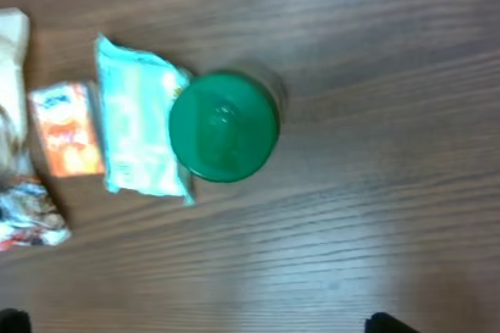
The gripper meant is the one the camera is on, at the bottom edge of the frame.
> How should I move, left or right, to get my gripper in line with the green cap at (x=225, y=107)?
Right.
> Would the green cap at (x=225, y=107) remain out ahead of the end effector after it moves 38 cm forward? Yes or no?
No.
